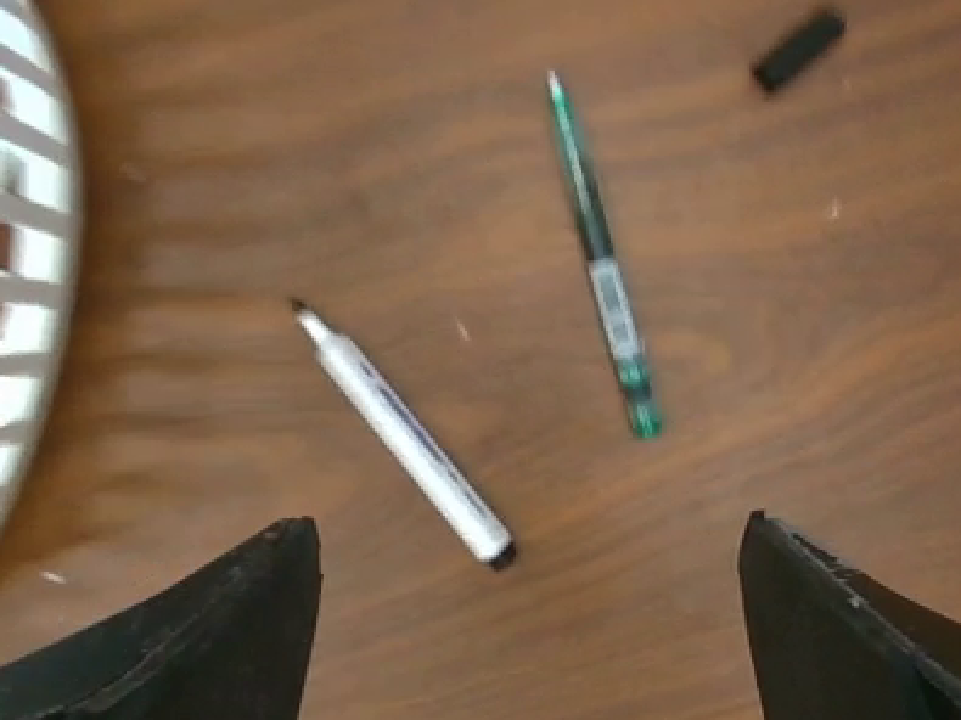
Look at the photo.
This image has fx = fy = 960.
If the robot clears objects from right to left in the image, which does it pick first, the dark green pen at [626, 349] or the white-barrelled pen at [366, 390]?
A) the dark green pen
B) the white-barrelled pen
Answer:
A
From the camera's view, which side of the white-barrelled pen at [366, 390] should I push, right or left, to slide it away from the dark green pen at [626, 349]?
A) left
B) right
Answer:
B
